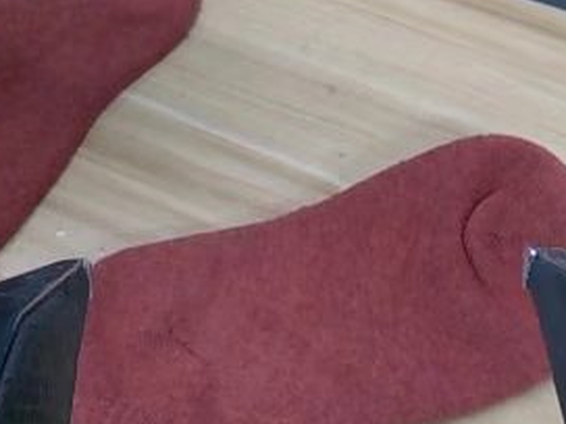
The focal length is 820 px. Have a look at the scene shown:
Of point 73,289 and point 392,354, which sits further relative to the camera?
point 392,354

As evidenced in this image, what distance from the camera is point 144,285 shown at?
313 millimetres

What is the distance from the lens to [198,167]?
34.2 centimetres

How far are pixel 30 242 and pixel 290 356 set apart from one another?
0.389ft

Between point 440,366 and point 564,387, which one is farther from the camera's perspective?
point 440,366

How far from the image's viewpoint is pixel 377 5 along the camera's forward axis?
374 millimetres

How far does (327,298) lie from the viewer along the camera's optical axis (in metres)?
0.306

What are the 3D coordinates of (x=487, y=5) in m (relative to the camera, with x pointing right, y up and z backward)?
(0.092, 0.093, -0.370)

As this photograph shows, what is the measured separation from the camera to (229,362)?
0.963 feet

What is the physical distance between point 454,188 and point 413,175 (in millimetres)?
17

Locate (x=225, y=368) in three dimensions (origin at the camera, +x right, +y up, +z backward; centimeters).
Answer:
(-2.1, -5.6, -29.2)

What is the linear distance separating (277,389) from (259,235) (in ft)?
0.205

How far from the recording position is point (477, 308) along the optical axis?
30.1 centimetres

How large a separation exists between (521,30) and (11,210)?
234mm

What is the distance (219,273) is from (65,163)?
8.7cm

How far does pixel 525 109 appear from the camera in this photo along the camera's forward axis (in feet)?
1.133

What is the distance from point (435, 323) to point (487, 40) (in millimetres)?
137

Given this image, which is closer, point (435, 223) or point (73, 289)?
point (73, 289)

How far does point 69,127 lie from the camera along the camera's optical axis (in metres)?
0.349

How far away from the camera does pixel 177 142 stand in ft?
1.141

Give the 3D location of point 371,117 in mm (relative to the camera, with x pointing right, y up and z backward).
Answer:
(37, 40, -348)
